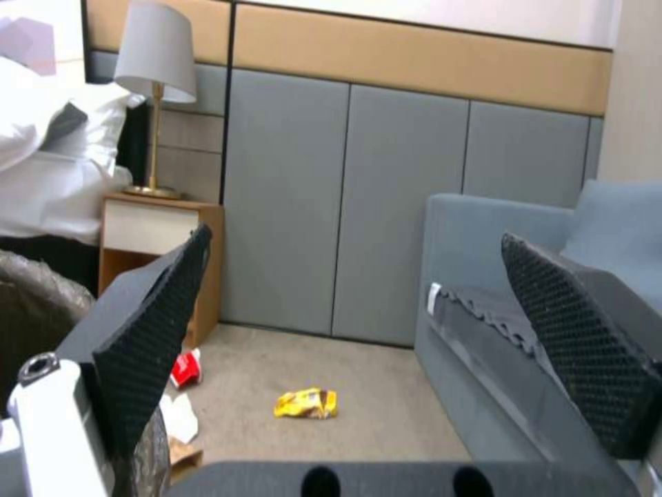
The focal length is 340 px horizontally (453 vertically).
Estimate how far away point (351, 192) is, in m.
1.566
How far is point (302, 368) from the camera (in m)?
1.290
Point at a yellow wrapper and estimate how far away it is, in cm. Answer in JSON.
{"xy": [307, 403], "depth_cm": 98.8}
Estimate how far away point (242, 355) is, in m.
1.324
